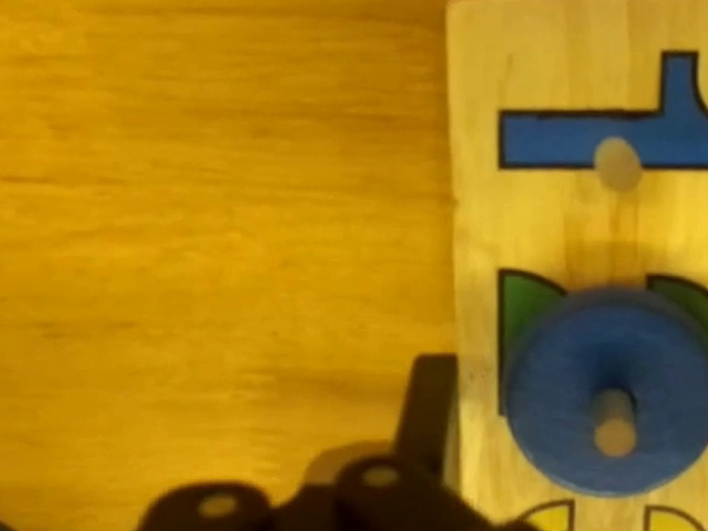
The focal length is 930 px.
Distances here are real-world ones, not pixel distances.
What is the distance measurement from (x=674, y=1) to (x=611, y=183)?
32mm

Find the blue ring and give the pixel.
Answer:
[559,393]

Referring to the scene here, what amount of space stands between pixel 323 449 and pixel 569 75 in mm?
88

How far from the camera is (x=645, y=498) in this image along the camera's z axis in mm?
174

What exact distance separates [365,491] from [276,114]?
3.20 inches

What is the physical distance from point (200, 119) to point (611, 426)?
91 millimetres

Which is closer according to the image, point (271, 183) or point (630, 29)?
point (630, 29)

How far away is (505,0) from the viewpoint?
157 mm

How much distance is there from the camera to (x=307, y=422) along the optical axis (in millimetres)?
189

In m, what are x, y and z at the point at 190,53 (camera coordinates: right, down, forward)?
(-0.028, -0.037, 0.172)

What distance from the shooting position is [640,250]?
162mm

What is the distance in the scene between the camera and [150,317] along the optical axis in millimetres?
189

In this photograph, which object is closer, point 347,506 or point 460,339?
point 347,506

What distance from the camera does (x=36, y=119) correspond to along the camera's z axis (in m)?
0.182

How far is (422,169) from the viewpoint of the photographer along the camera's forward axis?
169 millimetres

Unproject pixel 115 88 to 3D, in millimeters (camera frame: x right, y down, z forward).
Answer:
(-41, -31, 177)

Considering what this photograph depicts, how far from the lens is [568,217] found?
163 millimetres

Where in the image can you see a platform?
[524, 223]
